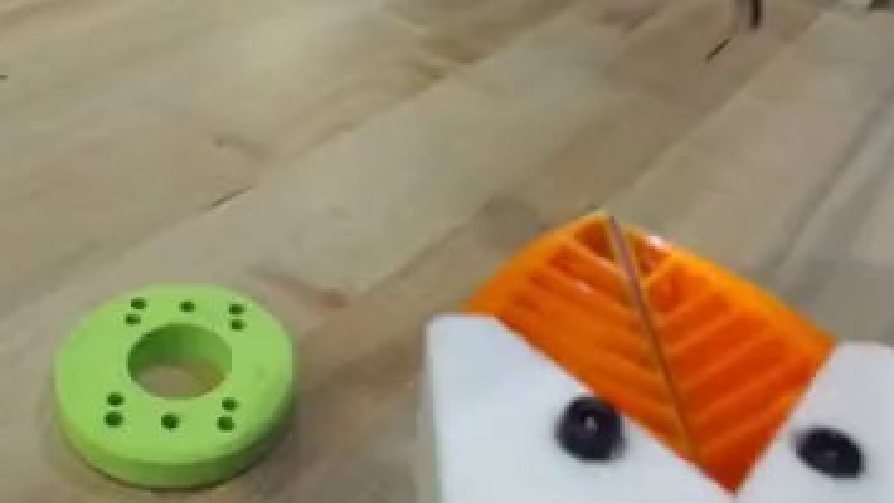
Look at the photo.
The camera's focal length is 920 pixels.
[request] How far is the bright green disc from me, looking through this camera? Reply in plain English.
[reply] 314 millimetres or so.
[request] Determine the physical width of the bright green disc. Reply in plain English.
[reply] Close to 84 millimetres.
